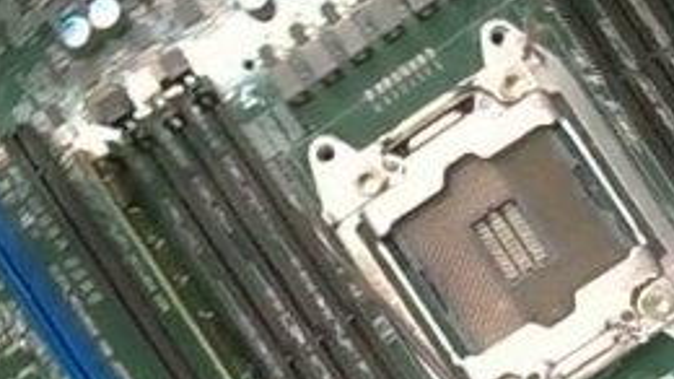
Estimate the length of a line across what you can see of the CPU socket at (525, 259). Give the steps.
Physical size ≈ 8.5 cm
Edge pixels: (425, 109), (600, 370)
Apparent size = √((600 − 425)² + (370 − 109)²) = 314 px
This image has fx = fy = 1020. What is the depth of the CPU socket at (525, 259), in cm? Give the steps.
Depth = focal length × physical size / apparent size = 1020 × 8.5 / 314 = 27.6 cm
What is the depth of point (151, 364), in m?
0.29
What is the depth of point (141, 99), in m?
0.27
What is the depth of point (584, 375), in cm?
27.6
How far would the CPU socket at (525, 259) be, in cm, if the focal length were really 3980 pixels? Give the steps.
Depth = focal length × physical size / apparent size = 3980 × 8.5 / 314 = 107.7 cm
